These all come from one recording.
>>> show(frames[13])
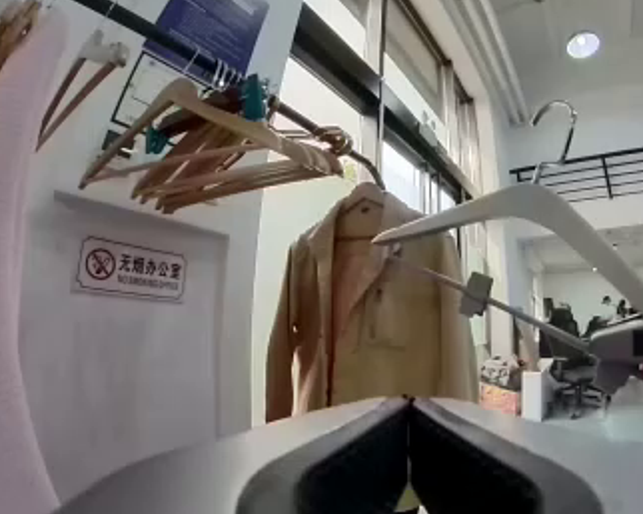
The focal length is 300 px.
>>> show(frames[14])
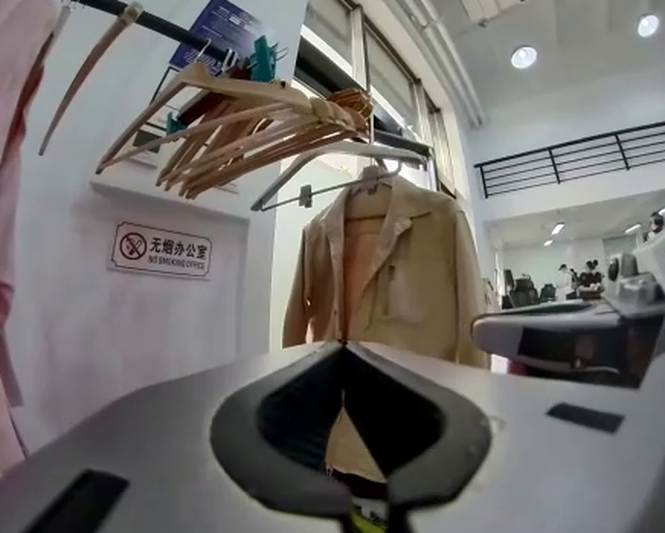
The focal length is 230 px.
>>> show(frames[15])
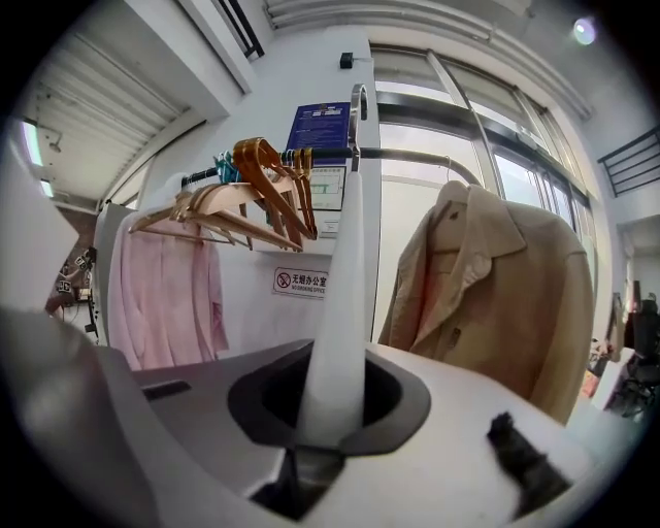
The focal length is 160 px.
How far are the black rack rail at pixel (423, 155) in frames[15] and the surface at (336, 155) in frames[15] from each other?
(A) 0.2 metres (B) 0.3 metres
A
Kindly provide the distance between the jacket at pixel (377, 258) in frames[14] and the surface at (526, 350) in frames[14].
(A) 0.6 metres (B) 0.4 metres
B
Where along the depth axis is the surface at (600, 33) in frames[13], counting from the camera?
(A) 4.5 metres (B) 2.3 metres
B
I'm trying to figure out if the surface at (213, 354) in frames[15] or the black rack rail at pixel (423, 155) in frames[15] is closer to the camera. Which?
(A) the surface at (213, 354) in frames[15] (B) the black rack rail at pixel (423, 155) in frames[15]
B
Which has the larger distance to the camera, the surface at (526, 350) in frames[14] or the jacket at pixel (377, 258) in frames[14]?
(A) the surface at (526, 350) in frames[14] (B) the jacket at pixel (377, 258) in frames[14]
B
